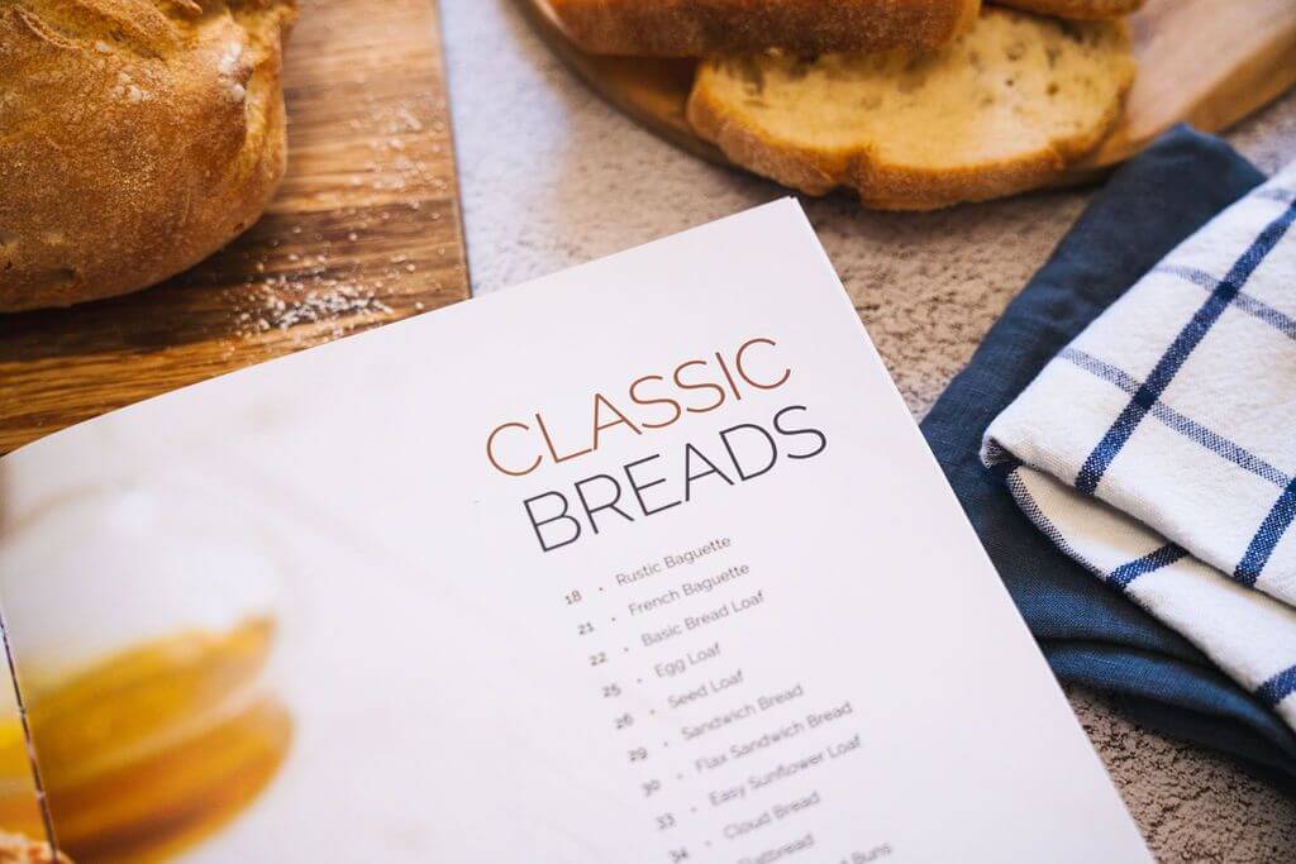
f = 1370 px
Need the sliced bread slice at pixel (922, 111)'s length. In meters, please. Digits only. 0.125
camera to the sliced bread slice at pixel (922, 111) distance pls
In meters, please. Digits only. 0.393
